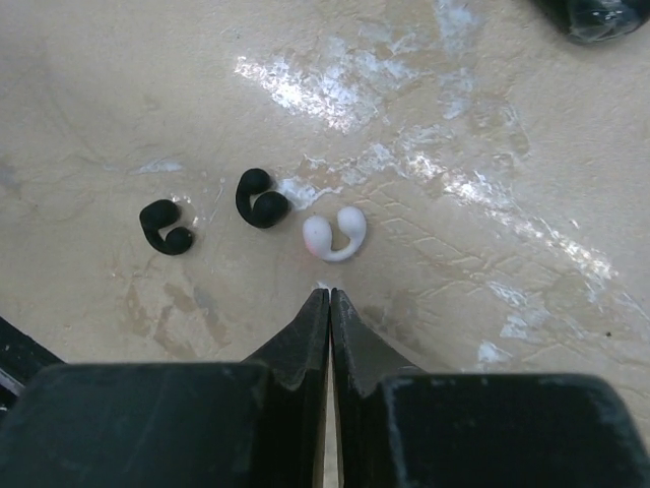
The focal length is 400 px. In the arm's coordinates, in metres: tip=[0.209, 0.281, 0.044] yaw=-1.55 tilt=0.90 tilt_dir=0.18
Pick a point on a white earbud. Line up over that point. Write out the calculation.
White earbud: pixel (316, 234)
Going straight down, the gripper lands at: (344, 290)
Offset right in the picture ≈ -0.011 m
Offset up in the picture ≈ 0.025 m
Picture right, in the arm's axes = (cos(yaw), sin(yaw)) = (cos(-1.55), sin(-1.55)) = (0.021, -1.000)
Picture up, in the arm's axes = (-sin(yaw), cos(yaw)) = (1.000, 0.021)
Move = offset right × picture right + offset up × picture up = -0.011 × (0.021, -1.000) + 0.025 × (1.000, 0.021) = (0.025, 0.012) m
Target = tip + move = (0.209, 0.281) + (0.025, 0.012) = (0.234, 0.293) m
Length of the move = √(0.025² + 0.012²) = 0.028 m
Lined up before the move (within 0.02 m)? 0.028 ≥ 0.02, so no
